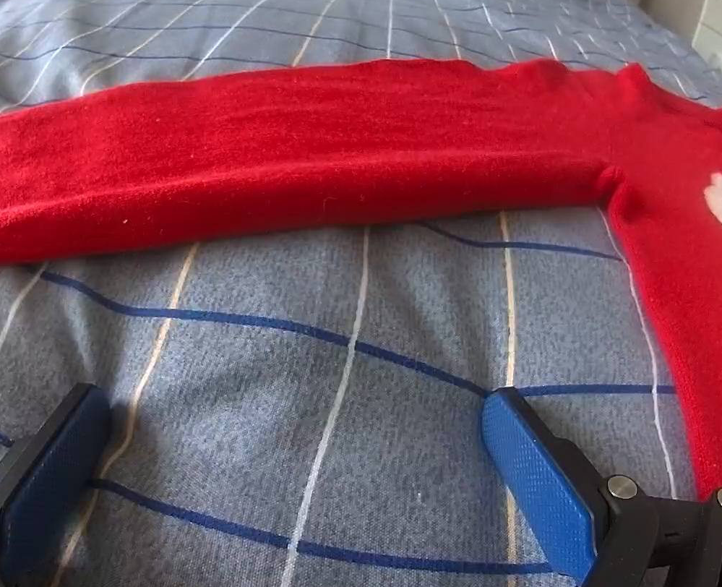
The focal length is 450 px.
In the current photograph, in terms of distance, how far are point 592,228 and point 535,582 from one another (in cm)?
12.4

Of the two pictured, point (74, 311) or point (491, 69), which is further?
point (491, 69)

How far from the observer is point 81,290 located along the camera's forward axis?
0.326 feet

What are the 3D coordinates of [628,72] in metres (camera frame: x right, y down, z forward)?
(0.228, -0.171, 0.285)

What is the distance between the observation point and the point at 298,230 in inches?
4.90

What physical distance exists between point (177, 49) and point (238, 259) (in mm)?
171

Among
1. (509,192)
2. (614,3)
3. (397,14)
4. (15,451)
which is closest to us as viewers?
(15,451)

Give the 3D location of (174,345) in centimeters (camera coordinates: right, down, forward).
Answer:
(-4.1, 1.2, 9.3)

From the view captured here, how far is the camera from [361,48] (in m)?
0.234

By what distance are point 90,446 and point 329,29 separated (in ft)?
0.881

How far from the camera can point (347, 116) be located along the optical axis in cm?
16.6

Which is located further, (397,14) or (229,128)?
(397,14)

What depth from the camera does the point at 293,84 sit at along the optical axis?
178mm

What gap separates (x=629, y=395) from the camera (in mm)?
104

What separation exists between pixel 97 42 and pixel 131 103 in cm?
11.5

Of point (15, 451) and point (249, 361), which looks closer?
point (15, 451)

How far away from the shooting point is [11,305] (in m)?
0.092

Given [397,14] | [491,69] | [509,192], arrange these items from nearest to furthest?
1. [509,192]
2. [491,69]
3. [397,14]

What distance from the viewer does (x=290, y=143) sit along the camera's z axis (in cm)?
14.8

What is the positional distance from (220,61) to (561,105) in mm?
192

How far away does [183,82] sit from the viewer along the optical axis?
6.55 inches

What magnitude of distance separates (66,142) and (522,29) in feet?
1.262

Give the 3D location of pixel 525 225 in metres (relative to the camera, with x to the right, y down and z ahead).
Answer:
(0.057, -0.022, 0.145)
